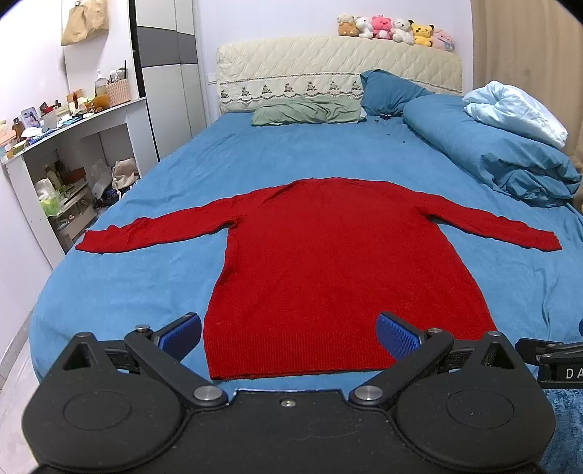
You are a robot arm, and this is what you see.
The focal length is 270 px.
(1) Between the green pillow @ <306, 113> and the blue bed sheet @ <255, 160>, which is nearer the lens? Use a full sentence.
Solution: Between the blue bed sheet @ <255, 160> and the green pillow @ <306, 113>, the one closer to the camera is the blue bed sheet.
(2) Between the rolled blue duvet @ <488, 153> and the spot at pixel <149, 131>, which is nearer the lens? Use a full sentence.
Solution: Between the spot at pixel <149, 131> and the rolled blue duvet @ <488, 153>, the one closer to the camera is the rolled blue duvet @ <488, 153>.
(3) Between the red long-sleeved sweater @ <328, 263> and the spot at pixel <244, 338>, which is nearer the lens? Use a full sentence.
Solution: Between the spot at pixel <244, 338> and the red long-sleeved sweater @ <328, 263>, the one closer to the camera is the spot at pixel <244, 338>.
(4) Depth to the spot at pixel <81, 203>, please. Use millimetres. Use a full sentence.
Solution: The spot at pixel <81, 203> appears at a camera distance of 1007 millimetres.
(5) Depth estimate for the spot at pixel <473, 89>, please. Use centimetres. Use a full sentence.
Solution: The camera sees the spot at pixel <473, 89> at a depth of 113.8 centimetres.
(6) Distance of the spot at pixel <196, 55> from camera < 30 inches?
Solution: Nope.
